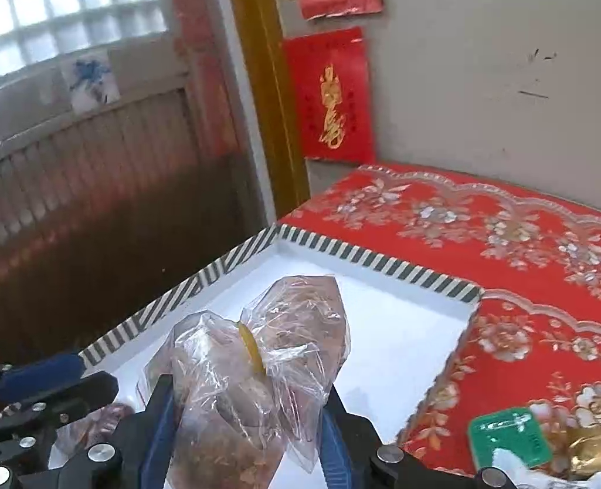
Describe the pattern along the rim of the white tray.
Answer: Dark and light diagonal stripes
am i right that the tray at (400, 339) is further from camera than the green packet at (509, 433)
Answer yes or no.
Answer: Yes.
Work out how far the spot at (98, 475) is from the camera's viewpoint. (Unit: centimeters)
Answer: Roughly 6 cm.
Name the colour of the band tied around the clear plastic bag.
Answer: The band around the bag is yellow.
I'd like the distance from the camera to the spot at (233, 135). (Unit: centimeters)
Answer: Roughly 66 cm.
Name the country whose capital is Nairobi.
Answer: Nairobi is the capital of Kenya.
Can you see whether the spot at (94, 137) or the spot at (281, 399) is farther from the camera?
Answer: The spot at (94, 137).
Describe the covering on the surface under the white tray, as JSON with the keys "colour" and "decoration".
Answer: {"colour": "red", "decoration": "flowers"}
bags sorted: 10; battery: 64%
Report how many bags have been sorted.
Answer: 10 bags
